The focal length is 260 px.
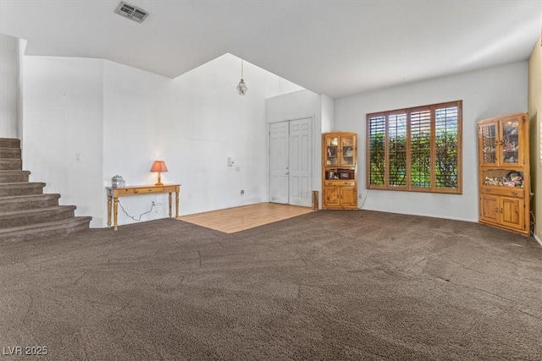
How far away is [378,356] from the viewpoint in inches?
59.5

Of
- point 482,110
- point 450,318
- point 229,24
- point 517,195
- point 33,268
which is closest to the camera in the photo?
point 450,318

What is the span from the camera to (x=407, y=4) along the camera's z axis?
3.07 m

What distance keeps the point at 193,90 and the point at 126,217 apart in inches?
124

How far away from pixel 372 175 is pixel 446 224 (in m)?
2.02

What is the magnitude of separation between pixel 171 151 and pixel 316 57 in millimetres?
3497

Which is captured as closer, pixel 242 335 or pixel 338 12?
pixel 242 335

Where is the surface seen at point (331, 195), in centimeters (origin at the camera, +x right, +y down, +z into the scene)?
(154, 39, 660)

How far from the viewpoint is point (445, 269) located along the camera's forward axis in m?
2.80

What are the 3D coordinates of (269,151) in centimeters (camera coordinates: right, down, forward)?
(-4, -88, 797)

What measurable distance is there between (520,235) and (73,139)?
7686 millimetres

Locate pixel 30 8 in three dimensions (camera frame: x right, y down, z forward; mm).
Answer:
(-2956, -2117, 3203)

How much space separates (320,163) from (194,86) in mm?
3601

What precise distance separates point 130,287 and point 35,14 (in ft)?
12.1

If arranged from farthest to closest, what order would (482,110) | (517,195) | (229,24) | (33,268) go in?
(482,110) → (517,195) → (229,24) → (33,268)

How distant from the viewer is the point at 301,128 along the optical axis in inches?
284

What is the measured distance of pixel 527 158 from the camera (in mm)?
4051

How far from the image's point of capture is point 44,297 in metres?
2.18

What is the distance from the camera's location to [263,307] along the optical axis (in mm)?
2039

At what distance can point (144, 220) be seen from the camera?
5.23m

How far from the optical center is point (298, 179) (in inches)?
288

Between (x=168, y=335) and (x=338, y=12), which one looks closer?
(x=168, y=335)

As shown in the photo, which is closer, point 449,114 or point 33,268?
point 33,268
